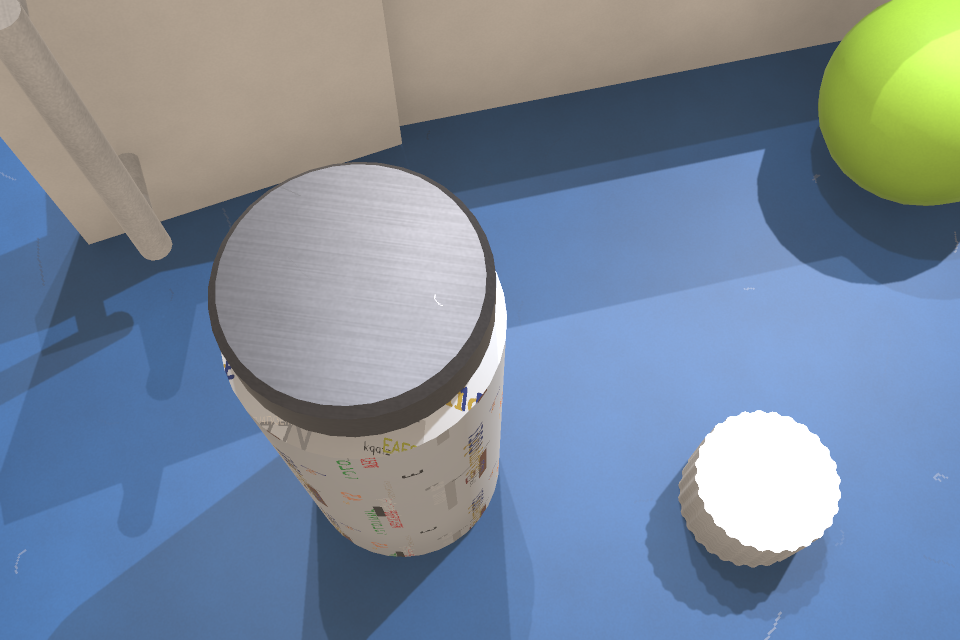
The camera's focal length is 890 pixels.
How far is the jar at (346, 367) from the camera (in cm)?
18.6
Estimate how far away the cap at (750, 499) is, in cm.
28.5
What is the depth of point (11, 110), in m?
0.268
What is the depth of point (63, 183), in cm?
30.3
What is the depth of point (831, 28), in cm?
37.1
